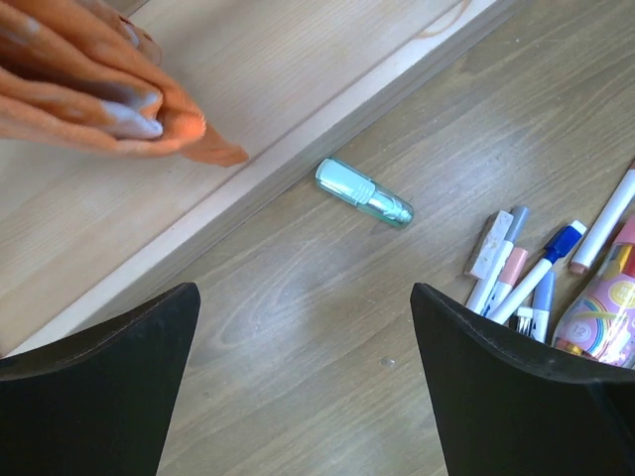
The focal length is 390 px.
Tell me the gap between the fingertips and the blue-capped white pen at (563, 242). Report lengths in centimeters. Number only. 24.0
